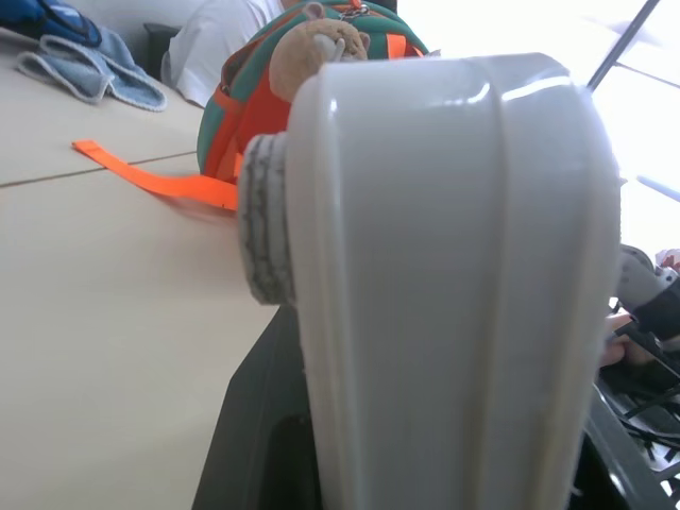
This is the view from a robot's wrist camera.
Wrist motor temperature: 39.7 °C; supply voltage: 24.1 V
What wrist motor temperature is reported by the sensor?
39.7 °C
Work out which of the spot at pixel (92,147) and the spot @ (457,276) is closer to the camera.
spot @ (457,276)
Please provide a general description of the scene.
A large, glossy, pale object with a ridged round part on its side dominates the foreground, above a dark structure. Behind it, a green and orange backpack with a plush item rests on a pale surface, with a blue-grey item resembling footwear or fabric at the upper left. The right side is brightly lit, with cables and part of a person's hand visible near the edge.
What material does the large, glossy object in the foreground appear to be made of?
It appears to be made of smooth, shiny plastic.
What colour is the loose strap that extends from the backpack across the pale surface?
The loose strap is bright orange.
